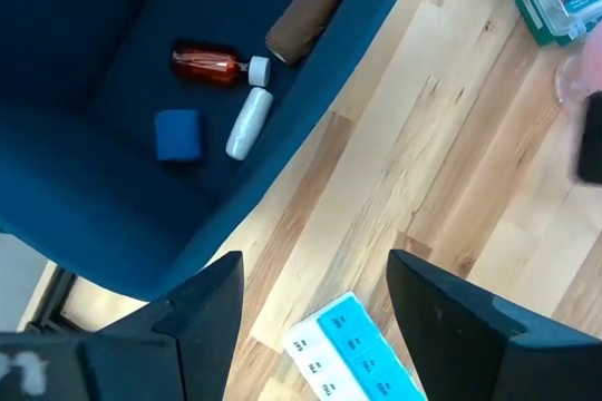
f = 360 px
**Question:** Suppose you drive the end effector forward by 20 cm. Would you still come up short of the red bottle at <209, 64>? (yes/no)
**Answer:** Yes.

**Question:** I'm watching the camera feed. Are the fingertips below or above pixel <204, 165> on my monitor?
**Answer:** Below.

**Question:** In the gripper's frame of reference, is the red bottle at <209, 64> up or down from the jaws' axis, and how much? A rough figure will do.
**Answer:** 6 cm up.

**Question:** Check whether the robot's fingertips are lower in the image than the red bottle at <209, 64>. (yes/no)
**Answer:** Yes.

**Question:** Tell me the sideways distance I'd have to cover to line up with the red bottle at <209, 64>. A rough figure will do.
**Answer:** 10 cm left.

